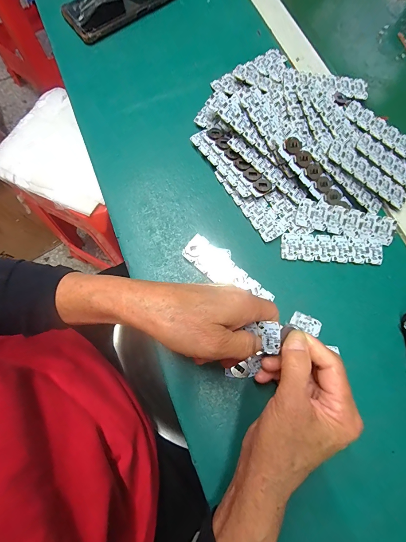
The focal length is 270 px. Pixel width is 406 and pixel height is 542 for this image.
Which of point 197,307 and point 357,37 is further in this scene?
point 357,37

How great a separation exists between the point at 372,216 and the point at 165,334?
25.9 cm

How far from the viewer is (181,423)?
255 mm

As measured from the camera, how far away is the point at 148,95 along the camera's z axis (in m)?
0.364

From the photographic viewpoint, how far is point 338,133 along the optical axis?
0.304 meters

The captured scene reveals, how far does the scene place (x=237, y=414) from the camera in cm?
25.5

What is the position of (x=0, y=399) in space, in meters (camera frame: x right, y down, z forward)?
(-0.154, 0.098, 0.205)

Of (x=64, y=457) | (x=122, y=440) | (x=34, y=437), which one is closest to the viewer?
(x=34, y=437)

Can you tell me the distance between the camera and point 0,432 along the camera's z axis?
0.190 metres

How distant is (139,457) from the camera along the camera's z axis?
314mm

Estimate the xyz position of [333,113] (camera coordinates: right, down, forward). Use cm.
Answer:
(14.9, -17.9, 30.6)

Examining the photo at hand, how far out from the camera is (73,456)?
0.812 feet

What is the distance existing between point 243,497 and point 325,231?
0.252 metres

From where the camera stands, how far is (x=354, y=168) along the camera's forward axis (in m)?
0.291

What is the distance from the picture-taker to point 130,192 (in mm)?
320

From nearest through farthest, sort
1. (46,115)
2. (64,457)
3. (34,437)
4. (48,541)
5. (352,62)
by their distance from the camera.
1. (48,541)
2. (34,437)
3. (64,457)
4. (352,62)
5. (46,115)

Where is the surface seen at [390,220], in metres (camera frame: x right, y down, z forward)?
(0.204, -0.055, 0.293)

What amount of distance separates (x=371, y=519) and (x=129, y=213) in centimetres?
37.7

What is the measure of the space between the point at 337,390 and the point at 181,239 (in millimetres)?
204

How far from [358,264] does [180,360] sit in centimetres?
21.4

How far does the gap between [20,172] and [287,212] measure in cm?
60.0

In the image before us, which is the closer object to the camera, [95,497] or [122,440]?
[95,497]

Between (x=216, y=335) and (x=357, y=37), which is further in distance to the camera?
(x=357, y=37)
